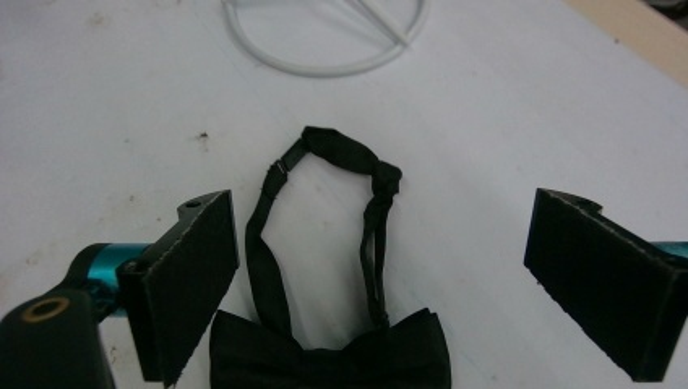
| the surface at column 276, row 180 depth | 18 cm |
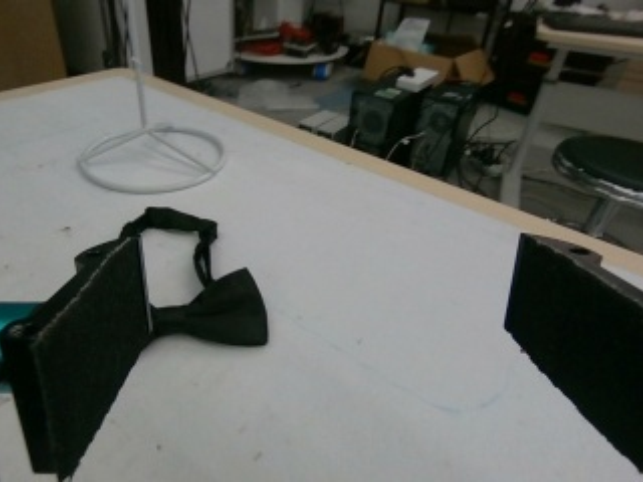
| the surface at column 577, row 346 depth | 8 cm |
